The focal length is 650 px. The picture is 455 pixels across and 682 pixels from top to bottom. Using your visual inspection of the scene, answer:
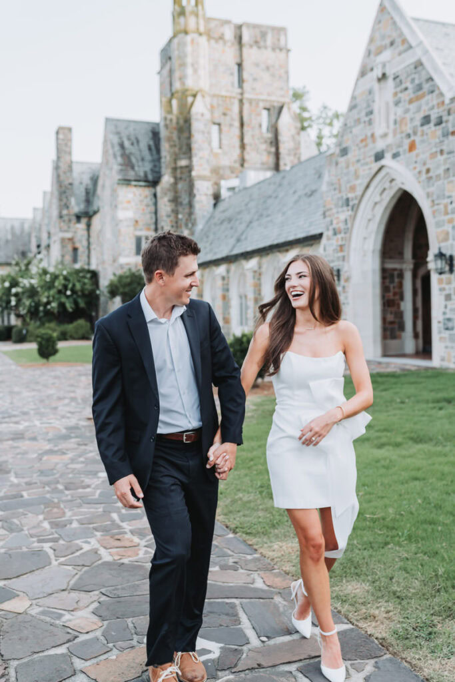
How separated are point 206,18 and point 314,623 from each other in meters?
37.4

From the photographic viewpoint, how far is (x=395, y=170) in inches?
634

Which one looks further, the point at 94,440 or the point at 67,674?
the point at 94,440

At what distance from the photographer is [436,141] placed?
14859 millimetres

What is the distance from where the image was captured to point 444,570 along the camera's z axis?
4.09 metres

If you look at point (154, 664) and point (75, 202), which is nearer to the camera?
point (154, 664)

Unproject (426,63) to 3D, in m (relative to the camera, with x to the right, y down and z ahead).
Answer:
(4.62, -6.46, 15.11)

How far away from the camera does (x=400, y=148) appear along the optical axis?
52.3 ft

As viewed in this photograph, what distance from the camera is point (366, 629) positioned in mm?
3510

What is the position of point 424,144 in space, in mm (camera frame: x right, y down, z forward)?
(4614, -4591, 15195)

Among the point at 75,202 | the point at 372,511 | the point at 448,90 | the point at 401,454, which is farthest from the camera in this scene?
the point at 75,202

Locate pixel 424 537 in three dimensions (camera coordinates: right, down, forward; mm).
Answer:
(1432, 1434, 4730)

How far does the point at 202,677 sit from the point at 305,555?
731 millimetres

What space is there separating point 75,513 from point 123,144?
36.2 metres

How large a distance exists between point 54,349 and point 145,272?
20.6m

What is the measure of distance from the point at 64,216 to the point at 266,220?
957 inches

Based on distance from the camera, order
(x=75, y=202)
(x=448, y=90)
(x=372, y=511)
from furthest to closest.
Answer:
(x=75, y=202) > (x=448, y=90) > (x=372, y=511)

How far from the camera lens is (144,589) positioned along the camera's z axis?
165 inches

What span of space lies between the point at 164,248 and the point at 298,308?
2.56 ft

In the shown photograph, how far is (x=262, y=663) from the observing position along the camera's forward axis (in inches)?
126

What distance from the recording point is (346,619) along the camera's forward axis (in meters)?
3.65

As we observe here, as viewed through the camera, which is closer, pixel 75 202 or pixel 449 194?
pixel 449 194

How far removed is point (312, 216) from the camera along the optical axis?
21.5 metres
